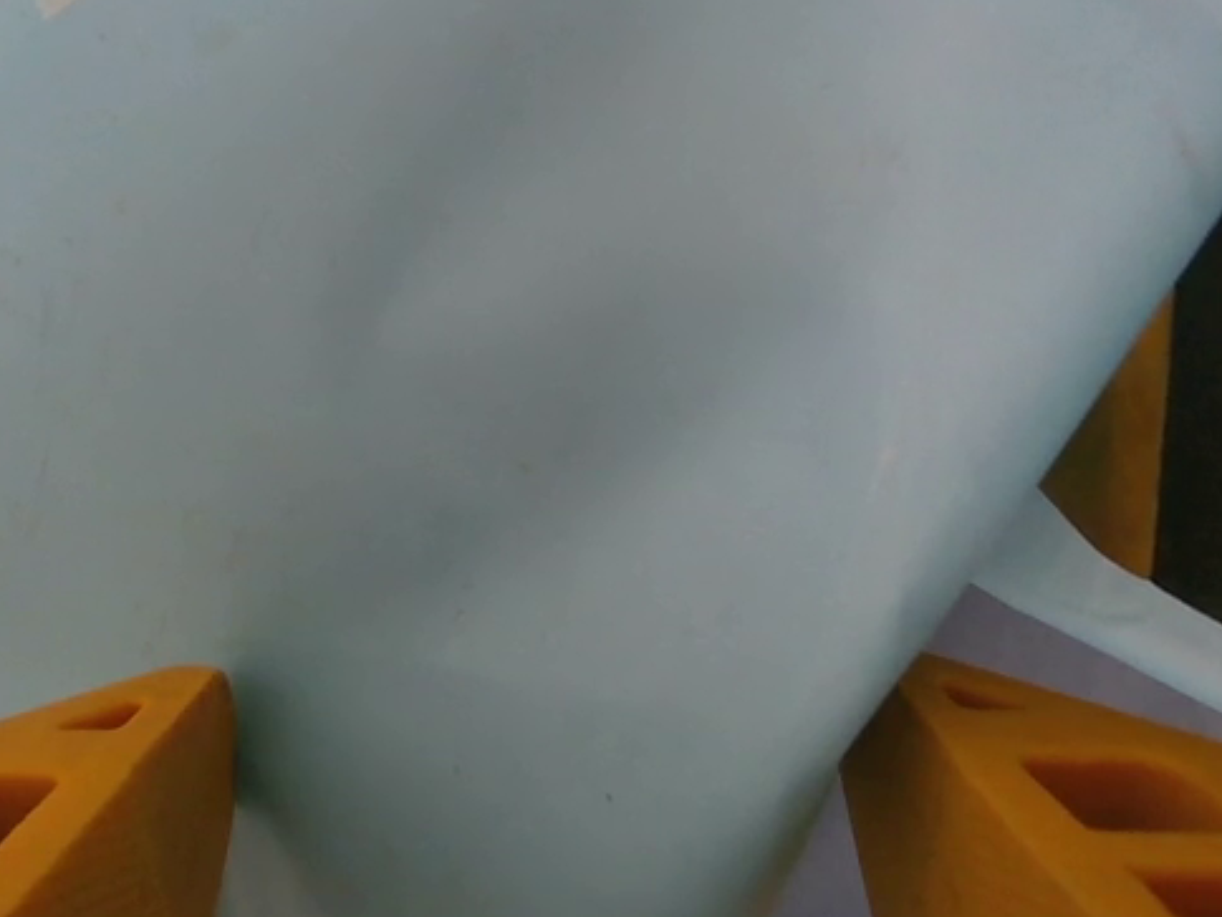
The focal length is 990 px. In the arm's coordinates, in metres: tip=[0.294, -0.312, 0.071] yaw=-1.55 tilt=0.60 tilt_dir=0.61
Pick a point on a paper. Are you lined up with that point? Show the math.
Paper: at (486, 322)
Spot straight below the gripper: (533, 701)
Gap right in the picture ≈ 0.001 m
Gap up in the picture ≈ 0.035 m
Picture right, in the arm's axes = (cos(yaw), sin(yaw)) = (cos(-1.55), sin(-1.55)) = (0.021, -1.000)
Picture up, in the arm's axes = (-sin(yaw), cos(yaw)) = (1.000, 0.021)
Move = gap right × picture right + gap up × picture up = 0.001 × (0.021, -1.000) + 0.035 × (1.000, 0.021) = (0.035, 0.000) m
Target = tip + move = (0.294, -0.312) + (0.035, 0.000) = (0.329, -0.312) m
Distance to move = √(0.035² + 0.000²) = 0.035 m
Lined up (within 0.02 m)? 0.035 ≥ 0.02, so no
